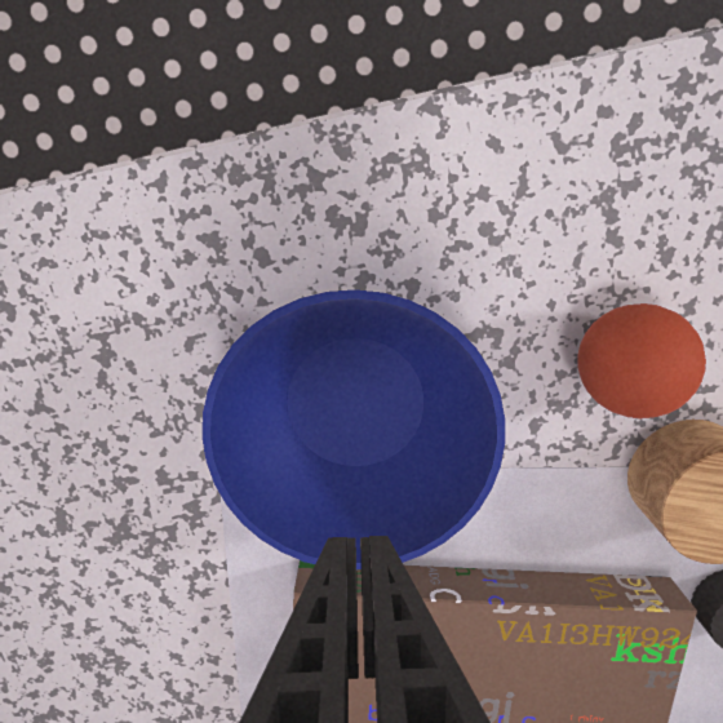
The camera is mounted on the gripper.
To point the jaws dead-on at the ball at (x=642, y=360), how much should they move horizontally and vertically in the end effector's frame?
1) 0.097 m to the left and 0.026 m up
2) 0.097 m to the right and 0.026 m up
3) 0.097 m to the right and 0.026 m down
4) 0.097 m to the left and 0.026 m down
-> 2) 0.097 m to the right and 0.026 m up
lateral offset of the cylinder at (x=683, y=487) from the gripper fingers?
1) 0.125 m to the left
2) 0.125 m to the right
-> 2) 0.125 m to the right
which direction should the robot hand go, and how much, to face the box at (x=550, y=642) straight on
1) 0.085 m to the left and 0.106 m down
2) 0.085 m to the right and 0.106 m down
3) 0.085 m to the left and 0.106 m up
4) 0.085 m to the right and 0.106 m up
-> 2) 0.085 m to the right and 0.106 m down
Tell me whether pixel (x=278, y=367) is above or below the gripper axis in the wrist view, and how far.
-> 0.015 m up
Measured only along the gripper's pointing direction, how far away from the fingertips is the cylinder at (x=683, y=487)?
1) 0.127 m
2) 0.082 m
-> 2) 0.082 m
